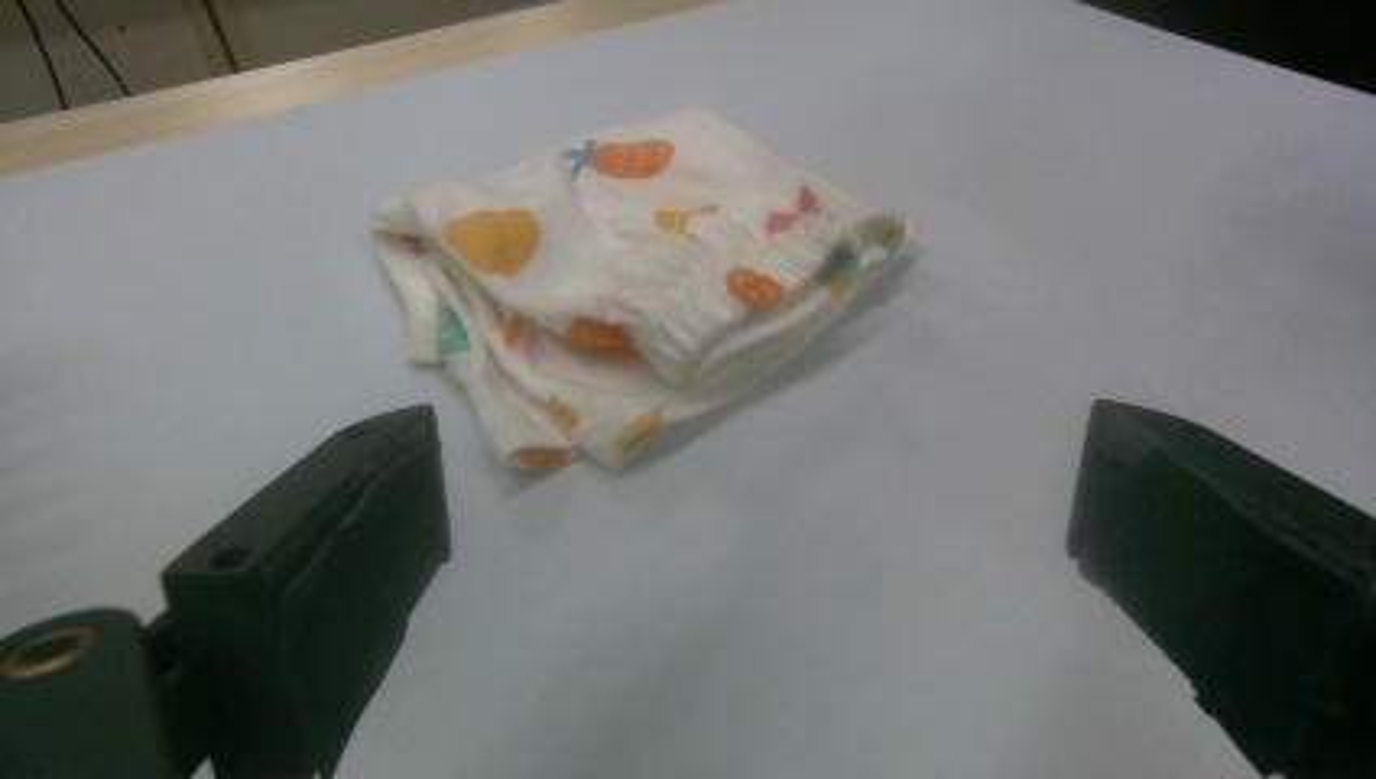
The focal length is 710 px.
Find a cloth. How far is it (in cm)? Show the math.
Pixel: (624, 274)
Opposite edges: (413, 359), (884, 213)
Size in pixels = √((884 − 413)² + (359 − 213)²) = 493 px
Physical size ≈ 15.9 cm
Depth = focal length × physical size / size in pixels = 710 × 15.9 / 493 = 22.9 cm
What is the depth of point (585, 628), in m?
0.16
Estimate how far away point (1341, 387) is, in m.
0.23
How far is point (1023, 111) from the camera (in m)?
0.36
